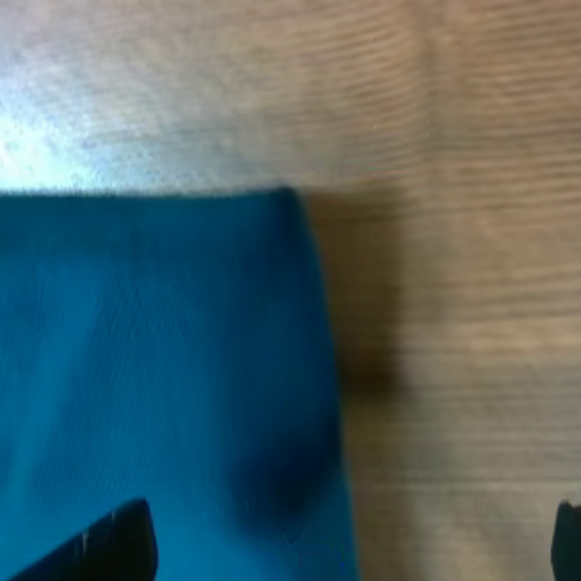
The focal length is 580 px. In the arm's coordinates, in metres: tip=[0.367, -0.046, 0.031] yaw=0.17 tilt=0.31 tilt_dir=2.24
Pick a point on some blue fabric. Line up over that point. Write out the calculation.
Blue fabric: at (71, 356)
Spot straight below the gripper: (394, 438)
Offset right in the picture ≈ -0.084 m
Offset up in the picture ≈ 0.015 m
Picture right, in the arm's axes = (cos(yaw), sin(yaw)) = (cos(0.17), sin(0.17)) = (0.986, 0.169)
Picture up, in the arm's axes = (-sin(yaw), cos(yaw)) = (-0.169, 0.986)
Move = offset right × picture right + offset up × picture up = -0.084 × (0.986, 0.169) + 0.015 × (-0.169, 0.986) = (-0.085, 0.001) m
New position = tip + move = (0.367, -0.046) + (-0.085, 0.001) = (0.282, -0.045) m
Distance to move = √((-0.085)² + 0.001²) = 0.085 m
Lined up before the move (within 0.02 m)? 0.085 ≥ 0.02, so no
